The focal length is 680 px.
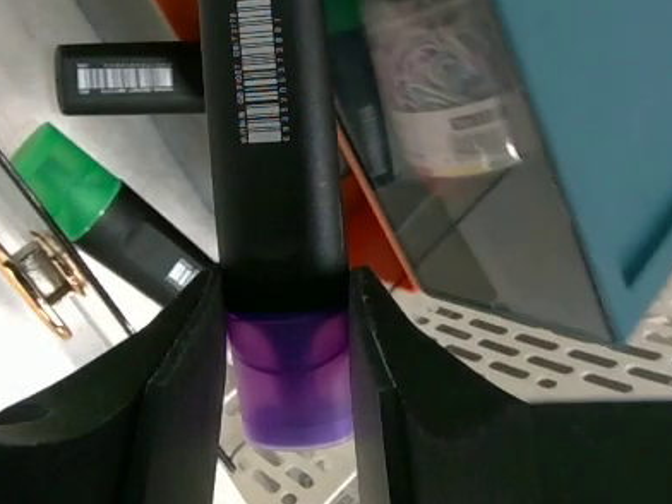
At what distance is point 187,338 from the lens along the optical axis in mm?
101

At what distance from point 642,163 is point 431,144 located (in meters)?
0.058

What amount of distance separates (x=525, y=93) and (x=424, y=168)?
0.051m

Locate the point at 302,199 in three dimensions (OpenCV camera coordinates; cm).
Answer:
(-0.7, -1.0, 13.1)

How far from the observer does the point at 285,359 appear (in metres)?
0.134

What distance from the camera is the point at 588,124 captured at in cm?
16.8

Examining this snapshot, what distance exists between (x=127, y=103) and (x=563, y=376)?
0.240m

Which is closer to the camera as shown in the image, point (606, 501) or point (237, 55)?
point (606, 501)

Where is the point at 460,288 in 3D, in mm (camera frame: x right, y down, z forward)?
(41, 12, 228)

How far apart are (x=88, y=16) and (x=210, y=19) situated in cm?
20.4

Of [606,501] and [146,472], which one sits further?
[146,472]

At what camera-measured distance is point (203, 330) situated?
108 millimetres

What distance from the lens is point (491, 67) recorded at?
0.157 meters

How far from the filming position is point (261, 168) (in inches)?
5.13

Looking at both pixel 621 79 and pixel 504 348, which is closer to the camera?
pixel 621 79

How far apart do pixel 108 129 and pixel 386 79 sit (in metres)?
0.186

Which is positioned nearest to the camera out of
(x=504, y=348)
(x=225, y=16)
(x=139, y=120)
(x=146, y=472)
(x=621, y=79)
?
(x=146, y=472)

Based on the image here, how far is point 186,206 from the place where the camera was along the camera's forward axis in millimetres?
355

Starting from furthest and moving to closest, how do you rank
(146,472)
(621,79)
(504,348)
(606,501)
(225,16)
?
1. (504,348)
2. (621,79)
3. (225,16)
4. (146,472)
5. (606,501)

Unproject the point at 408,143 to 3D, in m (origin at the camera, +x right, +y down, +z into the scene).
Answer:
(0.021, -0.032, 0.198)

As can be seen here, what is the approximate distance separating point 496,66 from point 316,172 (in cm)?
5.6

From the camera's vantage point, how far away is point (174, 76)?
0.233 metres

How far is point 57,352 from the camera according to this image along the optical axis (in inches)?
12.82
